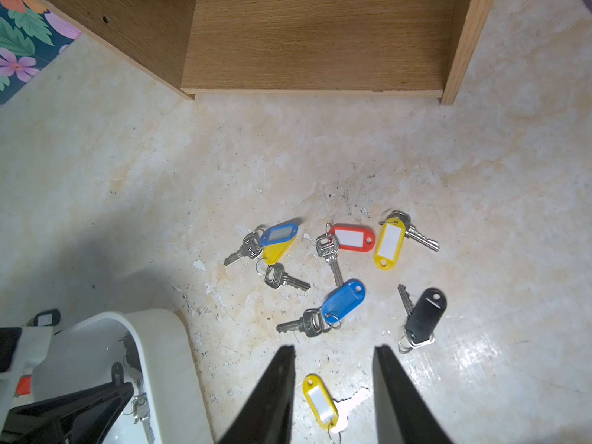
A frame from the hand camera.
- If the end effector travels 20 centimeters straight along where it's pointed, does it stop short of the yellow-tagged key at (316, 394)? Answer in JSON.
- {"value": false}
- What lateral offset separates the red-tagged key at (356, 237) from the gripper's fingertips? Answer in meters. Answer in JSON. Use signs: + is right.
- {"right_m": 0.03}
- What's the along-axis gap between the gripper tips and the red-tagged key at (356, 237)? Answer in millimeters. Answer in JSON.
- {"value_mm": 157}
